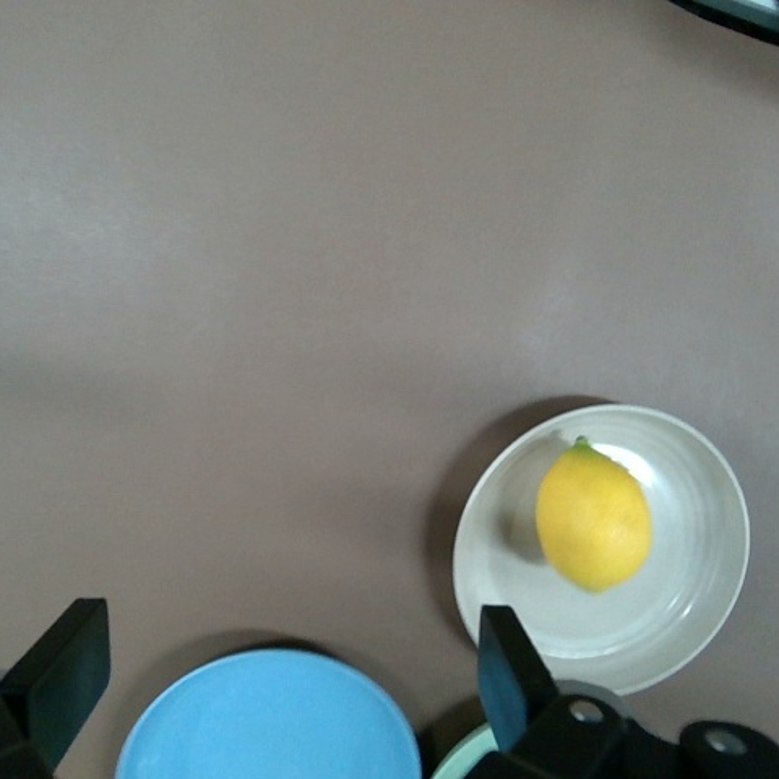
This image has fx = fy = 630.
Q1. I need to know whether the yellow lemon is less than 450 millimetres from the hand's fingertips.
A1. yes

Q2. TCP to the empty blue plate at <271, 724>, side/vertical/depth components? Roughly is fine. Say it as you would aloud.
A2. thirty-three millimetres to the left, one hundred eighty-two millimetres down, two hundred forty-four millimetres forward

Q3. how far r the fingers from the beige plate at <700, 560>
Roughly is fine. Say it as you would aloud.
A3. three hundred sixty-seven millimetres

